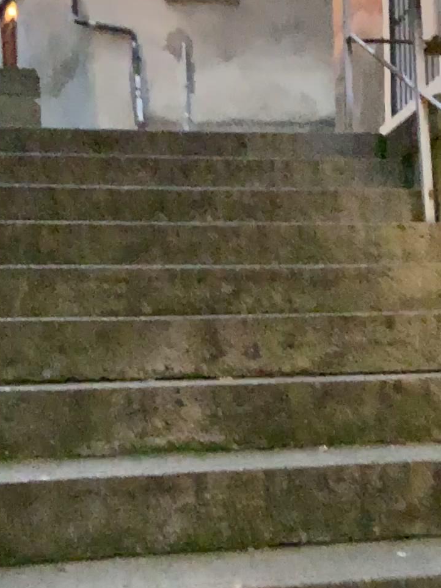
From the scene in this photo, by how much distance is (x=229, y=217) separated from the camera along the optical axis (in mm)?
3418

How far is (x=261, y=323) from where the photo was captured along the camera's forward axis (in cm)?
271

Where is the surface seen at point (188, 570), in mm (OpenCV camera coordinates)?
(-58, 495, 1710)

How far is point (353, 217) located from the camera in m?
3.50

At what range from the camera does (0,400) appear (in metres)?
2.30

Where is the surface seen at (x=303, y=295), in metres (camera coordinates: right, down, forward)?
(0.25, 0.01, 2.90)

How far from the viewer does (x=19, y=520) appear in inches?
73.6

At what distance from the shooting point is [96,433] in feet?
7.16

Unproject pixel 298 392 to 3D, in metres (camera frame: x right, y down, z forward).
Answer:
(0.19, 0.24, 2.35)

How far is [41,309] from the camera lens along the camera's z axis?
8.92 feet

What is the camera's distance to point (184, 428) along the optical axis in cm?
220

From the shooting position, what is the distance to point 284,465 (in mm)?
1965
